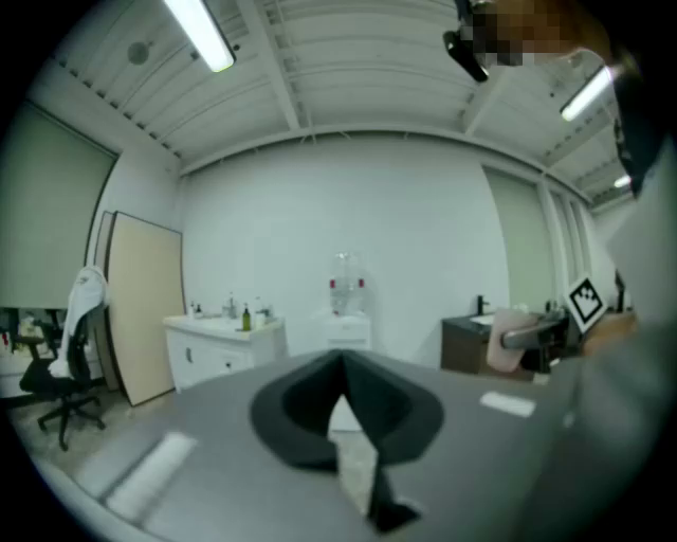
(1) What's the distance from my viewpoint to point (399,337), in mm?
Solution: about 1275 mm
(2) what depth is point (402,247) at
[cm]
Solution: about 137 cm
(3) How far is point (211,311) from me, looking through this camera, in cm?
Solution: about 140 cm
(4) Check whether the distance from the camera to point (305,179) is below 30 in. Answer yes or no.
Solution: no
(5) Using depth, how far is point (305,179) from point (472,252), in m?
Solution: about 1.85 m
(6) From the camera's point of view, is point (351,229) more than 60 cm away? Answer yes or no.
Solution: yes
